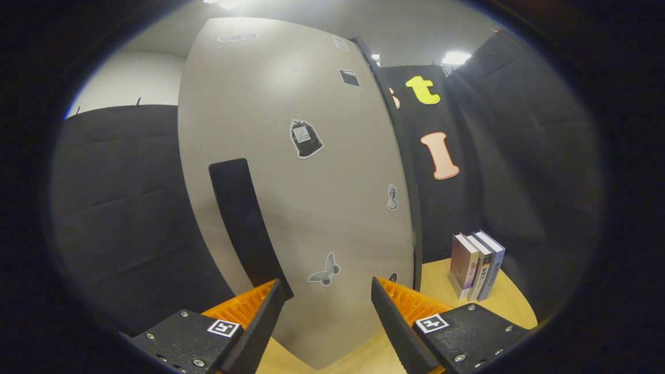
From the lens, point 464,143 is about 0.83 meters away.
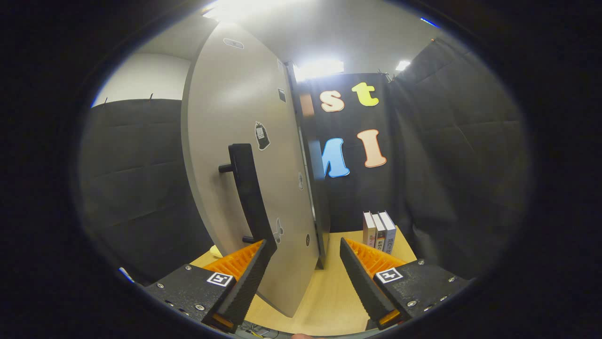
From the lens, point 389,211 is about 0.97 meters away.
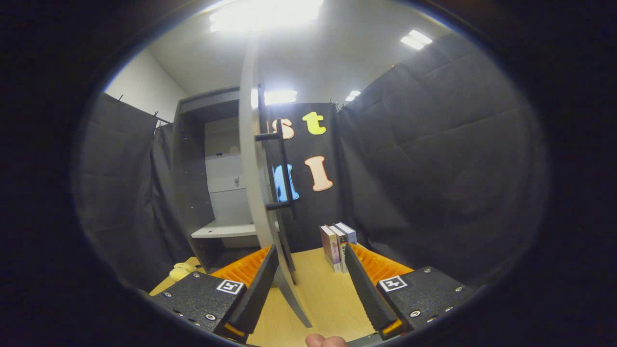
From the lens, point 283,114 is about 1.12 meters away.
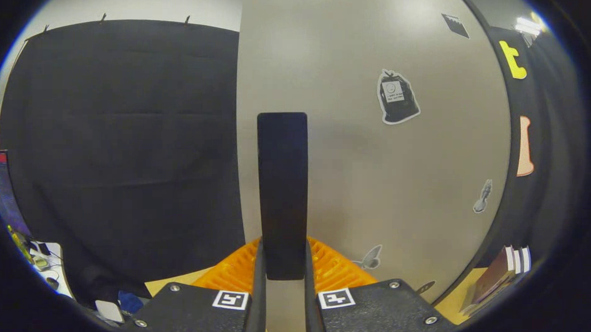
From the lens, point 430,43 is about 0.13 meters away.
